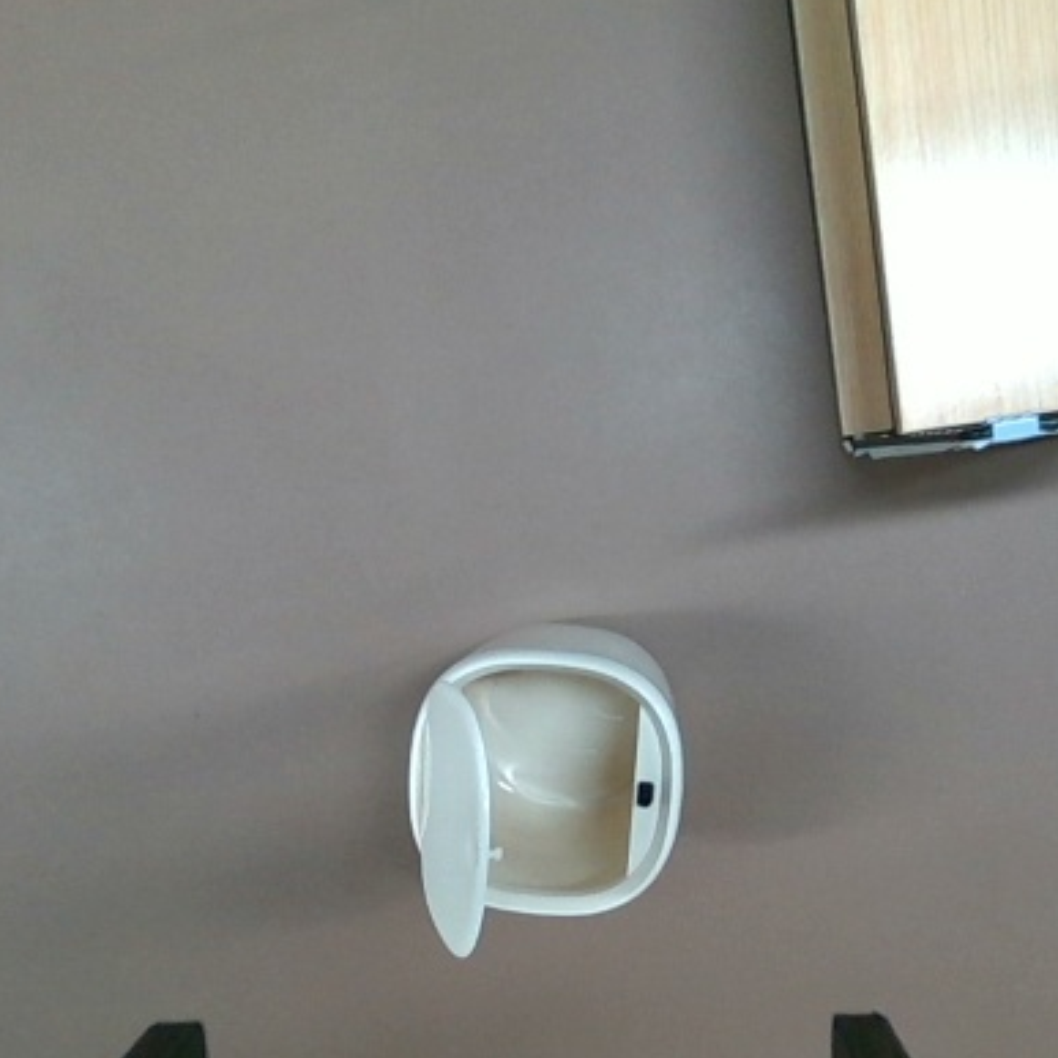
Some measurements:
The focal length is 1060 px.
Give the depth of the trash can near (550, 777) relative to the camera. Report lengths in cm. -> 61.0 cm
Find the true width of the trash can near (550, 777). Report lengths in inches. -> 5.6 in
